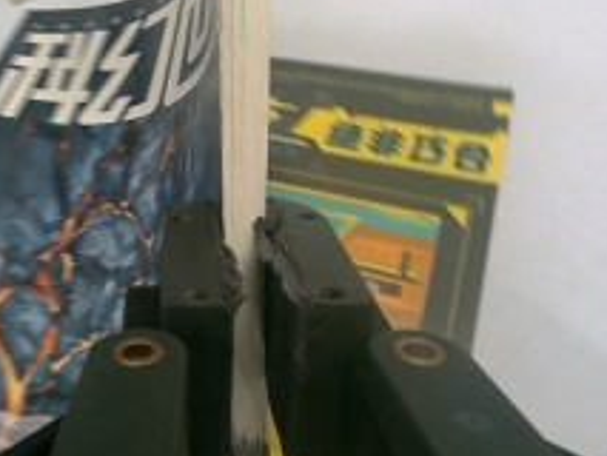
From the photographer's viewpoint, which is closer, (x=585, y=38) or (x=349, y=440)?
(x=349, y=440)

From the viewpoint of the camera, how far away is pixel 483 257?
185 mm

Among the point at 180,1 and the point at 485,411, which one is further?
the point at 180,1

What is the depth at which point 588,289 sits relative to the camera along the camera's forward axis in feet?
0.601

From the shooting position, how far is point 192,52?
0.748 ft

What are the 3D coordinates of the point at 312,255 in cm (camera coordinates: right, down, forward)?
(0.1, 0.4, 8.8)

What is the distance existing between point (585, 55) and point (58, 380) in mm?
197

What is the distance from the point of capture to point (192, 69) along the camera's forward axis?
223mm

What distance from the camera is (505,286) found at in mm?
184

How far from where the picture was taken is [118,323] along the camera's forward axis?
0.580ft

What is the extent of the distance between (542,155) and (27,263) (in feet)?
0.537

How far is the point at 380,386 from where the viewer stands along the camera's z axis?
0.231 ft

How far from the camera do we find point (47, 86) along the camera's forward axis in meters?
0.224

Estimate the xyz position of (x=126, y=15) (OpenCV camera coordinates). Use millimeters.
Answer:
(-71, -86, 241)

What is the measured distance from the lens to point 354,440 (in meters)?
0.079

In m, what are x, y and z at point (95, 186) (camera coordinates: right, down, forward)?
(-0.070, -0.014, 0.201)

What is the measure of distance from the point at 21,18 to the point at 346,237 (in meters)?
0.169

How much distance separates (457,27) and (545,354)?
119mm

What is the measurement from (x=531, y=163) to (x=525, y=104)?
2.3cm

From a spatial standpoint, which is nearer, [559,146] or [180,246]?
[180,246]

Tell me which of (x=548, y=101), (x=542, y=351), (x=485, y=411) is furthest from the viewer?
(x=548, y=101)

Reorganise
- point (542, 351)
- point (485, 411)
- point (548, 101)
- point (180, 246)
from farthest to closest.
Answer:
point (548, 101)
point (542, 351)
point (180, 246)
point (485, 411)

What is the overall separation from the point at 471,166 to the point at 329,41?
71 mm
